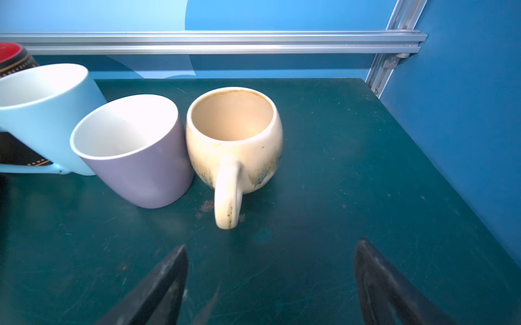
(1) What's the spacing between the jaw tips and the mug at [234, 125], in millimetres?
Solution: about 139 mm
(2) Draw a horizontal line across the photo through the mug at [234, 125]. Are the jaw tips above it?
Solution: no
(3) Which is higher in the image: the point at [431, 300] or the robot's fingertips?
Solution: the robot's fingertips
